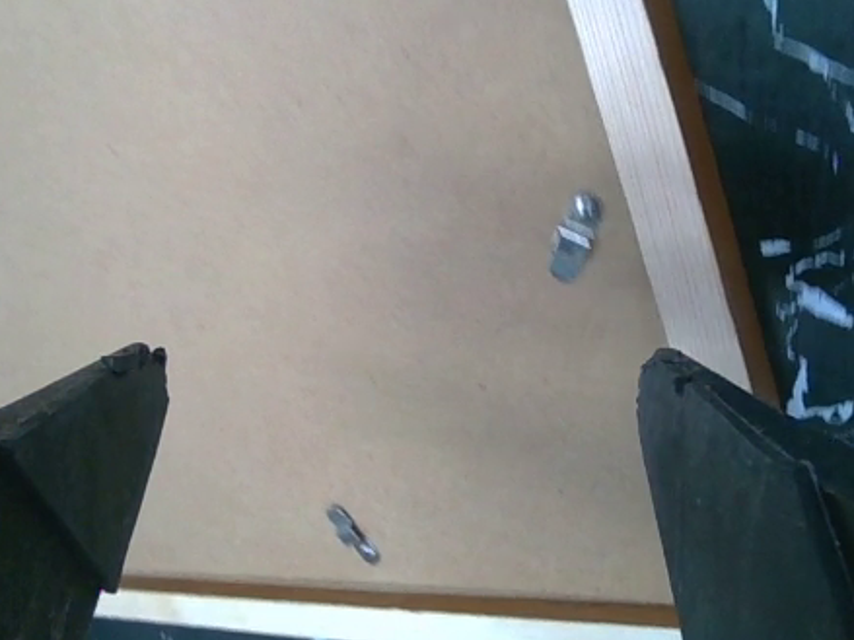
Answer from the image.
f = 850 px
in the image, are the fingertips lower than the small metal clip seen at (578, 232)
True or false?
True
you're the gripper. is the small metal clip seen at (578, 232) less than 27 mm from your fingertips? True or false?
False
